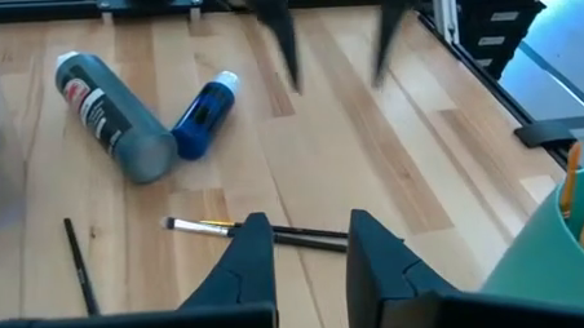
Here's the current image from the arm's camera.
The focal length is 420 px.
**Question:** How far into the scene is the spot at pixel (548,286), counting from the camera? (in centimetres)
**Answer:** 19.9 centimetres.

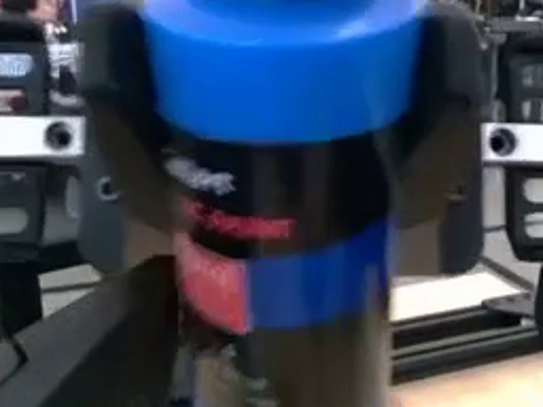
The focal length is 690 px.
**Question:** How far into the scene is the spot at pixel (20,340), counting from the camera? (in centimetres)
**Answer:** 7.7 centimetres.

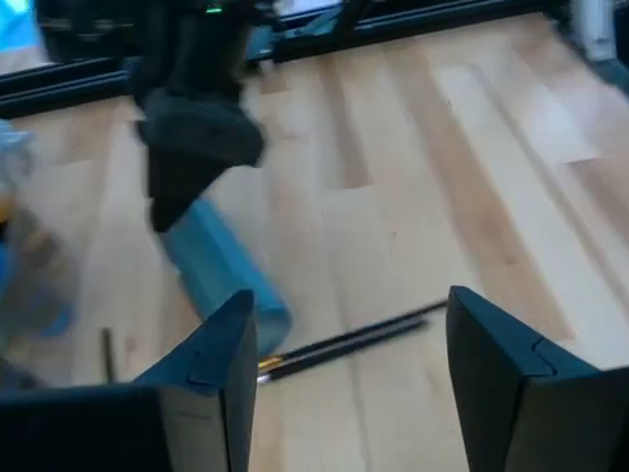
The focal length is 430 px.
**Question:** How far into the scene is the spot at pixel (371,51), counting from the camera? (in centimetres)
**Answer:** 46.6 centimetres.

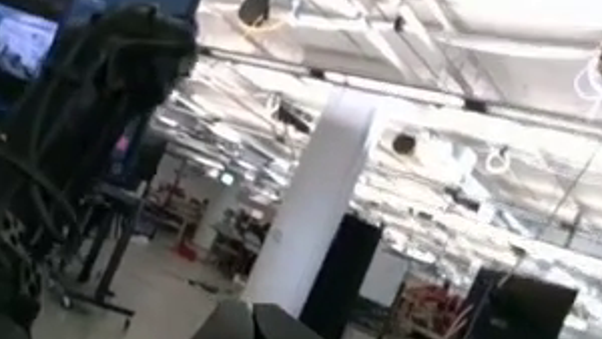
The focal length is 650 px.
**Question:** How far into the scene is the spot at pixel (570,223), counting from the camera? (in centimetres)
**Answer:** 511.0 centimetres.

